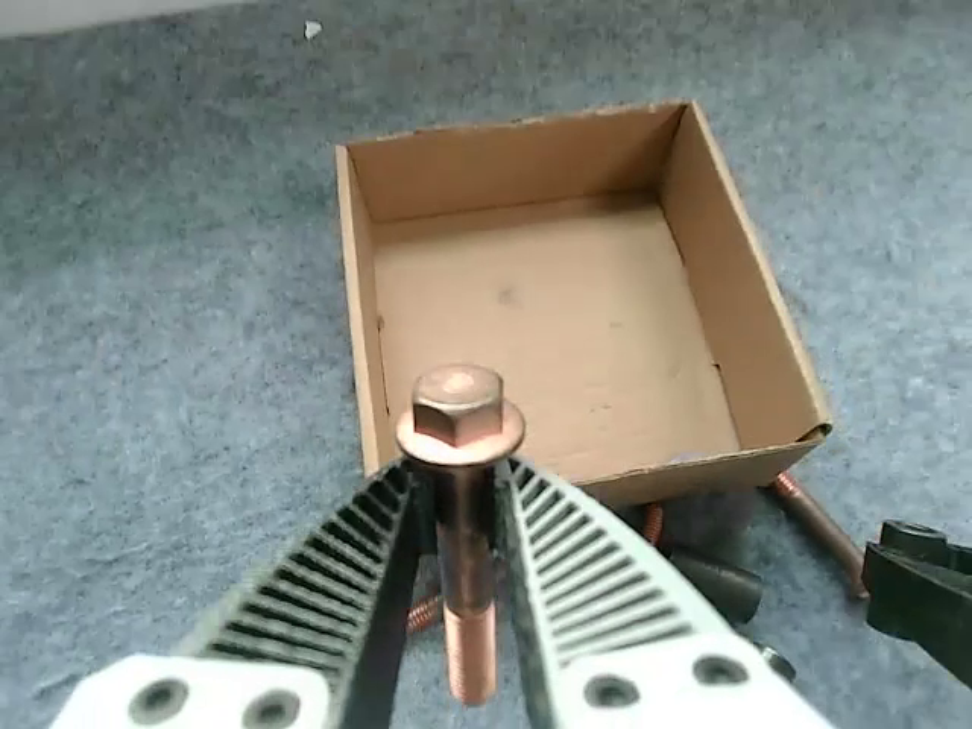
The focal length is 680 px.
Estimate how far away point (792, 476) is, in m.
0.273
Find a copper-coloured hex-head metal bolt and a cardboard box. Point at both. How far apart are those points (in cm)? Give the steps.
Copper-coloured hex-head metal bolt: pixel (460, 426), depth ≈ 11.0 cm
Cardboard box: pixel (574, 254), depth ≈ 31.9 cm
Offset in the image plane ≈ 7.6 cm
Depth offset = 31.9 - 11.0 = 20.9 cm
Total distance = √(offset in the image plane² + depth offset²) = √(7.6² + 20.9²) = 22.2 cm
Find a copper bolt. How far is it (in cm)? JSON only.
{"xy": [798, 501], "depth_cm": 26.6}
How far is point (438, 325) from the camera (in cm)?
30.1
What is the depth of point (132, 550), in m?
0.258
